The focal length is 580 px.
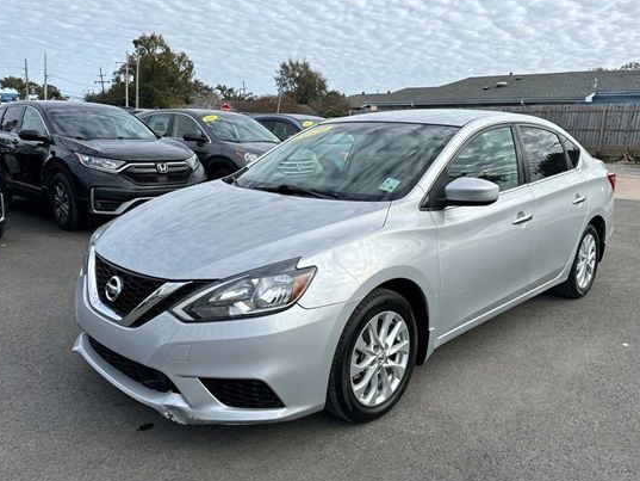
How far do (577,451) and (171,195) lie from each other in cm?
281

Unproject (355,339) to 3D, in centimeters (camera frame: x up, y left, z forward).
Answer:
(-48, -17, 276)

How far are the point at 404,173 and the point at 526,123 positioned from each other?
1.51m

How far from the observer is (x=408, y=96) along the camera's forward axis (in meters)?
39.1

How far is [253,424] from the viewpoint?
2.57 m

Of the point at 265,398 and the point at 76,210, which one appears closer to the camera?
the point at 265,398

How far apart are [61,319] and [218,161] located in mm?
4980

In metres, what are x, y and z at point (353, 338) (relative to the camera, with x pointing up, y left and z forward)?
(-0.47, -0.16, 2.74)

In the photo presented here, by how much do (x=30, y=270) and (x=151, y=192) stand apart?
1.89 metres

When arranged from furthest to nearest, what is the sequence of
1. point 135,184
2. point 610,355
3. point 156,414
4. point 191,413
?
point 135,184 > point 610,355 > point 156,414 > point 191,413

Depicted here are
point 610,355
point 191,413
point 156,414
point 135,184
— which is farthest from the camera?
point 135,184

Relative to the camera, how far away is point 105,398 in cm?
316

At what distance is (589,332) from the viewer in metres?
4.33

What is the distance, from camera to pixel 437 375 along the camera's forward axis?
3.55 meters

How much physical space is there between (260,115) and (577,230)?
9747 mm

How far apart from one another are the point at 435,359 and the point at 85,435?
214 cm

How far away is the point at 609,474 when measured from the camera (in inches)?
102

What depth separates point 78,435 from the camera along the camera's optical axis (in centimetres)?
282

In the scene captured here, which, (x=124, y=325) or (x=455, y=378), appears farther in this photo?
(x=455, y=378)

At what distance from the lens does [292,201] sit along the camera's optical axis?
3336 mm

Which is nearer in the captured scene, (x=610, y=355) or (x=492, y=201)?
(x=492, y=201)

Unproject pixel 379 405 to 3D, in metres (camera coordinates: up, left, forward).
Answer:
(-0.86, -0.31, 2.99)

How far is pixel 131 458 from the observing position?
265 centimetres
